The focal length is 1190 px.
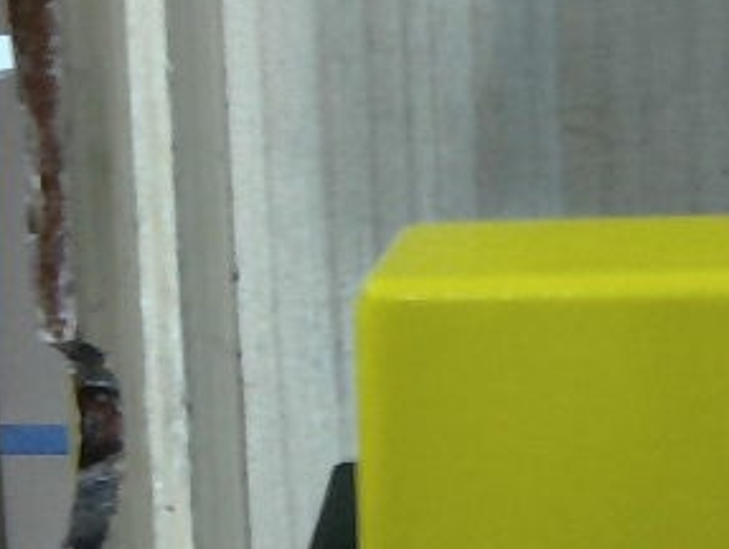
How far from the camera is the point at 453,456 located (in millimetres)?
124

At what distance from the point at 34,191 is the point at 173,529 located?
79 mm

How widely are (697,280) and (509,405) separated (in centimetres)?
2.3

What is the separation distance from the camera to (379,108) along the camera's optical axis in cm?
27.1

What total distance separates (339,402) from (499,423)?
164 mm

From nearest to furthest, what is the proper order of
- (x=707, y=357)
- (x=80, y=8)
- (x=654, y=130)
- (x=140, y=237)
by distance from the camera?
(x=707, y=357) → (x=80, y=8) → (x=140, y=237) → (x=654, y=130)

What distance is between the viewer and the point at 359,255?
27.8 centimetres

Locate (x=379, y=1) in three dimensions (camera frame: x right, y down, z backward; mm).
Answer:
(3, -62, -266)

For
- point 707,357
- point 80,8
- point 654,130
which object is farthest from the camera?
point 654,130

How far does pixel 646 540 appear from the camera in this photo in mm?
122

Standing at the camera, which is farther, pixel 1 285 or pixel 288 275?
pixel 1 285

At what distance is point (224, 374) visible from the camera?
274 mm

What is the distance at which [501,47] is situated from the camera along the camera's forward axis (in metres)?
0.264

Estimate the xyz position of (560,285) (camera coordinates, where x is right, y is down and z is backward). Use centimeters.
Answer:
(2.0, 0.1, -12.1)

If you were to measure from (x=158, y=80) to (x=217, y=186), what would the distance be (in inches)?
1.49

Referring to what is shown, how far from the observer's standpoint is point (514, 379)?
0.400 ft

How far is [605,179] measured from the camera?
0.267 m

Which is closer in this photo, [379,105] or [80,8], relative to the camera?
[80,8]

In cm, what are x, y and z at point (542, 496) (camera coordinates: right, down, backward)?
(1.8, 2.3, -12.3)

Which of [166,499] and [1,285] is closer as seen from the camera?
[166,499]

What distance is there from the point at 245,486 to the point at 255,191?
69 mm

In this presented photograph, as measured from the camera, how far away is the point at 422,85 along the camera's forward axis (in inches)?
10.56

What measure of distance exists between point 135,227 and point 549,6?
102 millimetres
